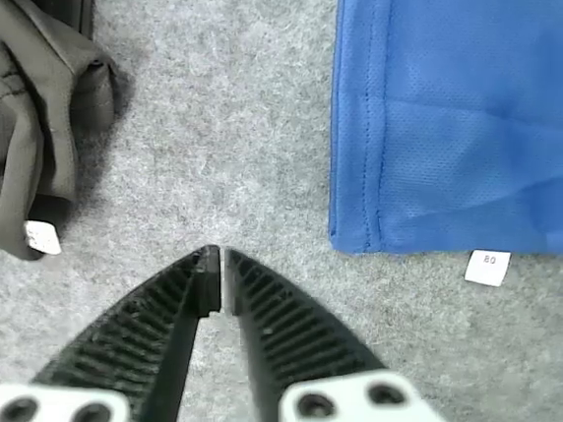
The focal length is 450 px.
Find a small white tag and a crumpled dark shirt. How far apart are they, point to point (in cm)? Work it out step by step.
Small white tag: at (488, 268), depth ≈ 18.7 cm
Crumpled dark shirt: at (3, 118), depth ≈ 16.7 cm
Offset in the image plane ≈ 20.0 cm
Depth offset = 18.7 - 16.7 = 2.0 cm
Distance = √(offset in the image plane² + depth offset²) = √(20.0² + 2.0²) = 20.1 cm
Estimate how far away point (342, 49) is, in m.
0.167
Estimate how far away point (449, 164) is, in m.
0.173
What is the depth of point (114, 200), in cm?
19.6
